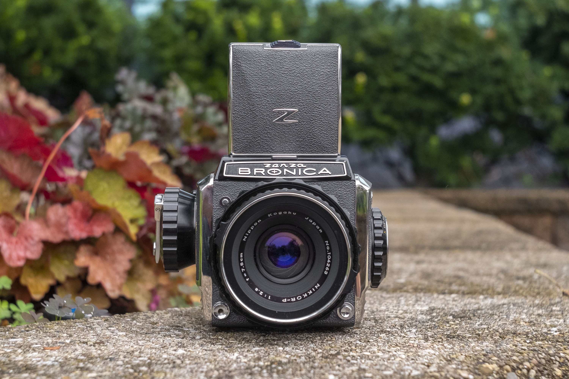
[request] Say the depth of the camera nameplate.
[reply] 43.7 centimetres
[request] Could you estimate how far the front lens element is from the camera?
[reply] 44.4 centimetres
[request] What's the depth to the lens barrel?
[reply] 44.4 centimetres
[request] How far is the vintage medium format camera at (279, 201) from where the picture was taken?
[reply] 42.7 centimetres
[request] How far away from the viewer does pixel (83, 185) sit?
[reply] 53.4 centimetres
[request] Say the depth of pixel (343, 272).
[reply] 43.0 centimetres
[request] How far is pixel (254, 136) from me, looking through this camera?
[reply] 45.5 centimetres
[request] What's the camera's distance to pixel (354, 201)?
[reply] 44.0 centimetres
